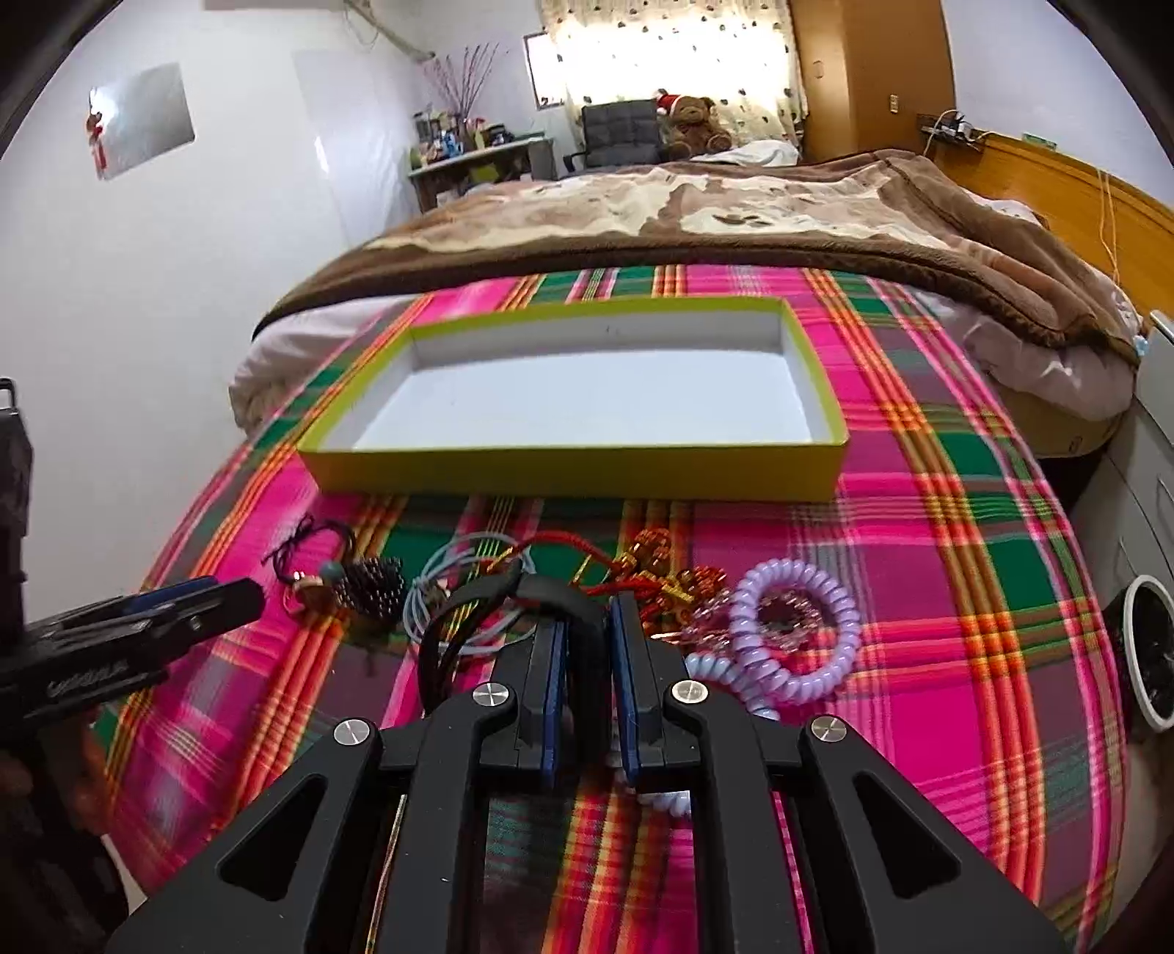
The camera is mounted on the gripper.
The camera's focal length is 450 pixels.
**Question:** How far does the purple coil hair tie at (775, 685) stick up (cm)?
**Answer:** 1.7 cm

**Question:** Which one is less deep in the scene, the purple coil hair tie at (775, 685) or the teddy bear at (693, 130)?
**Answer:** the purple coil hair tie

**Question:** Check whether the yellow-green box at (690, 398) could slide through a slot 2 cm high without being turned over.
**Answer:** nope

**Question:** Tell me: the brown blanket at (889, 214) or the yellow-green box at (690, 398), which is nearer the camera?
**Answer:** the yellow-green box

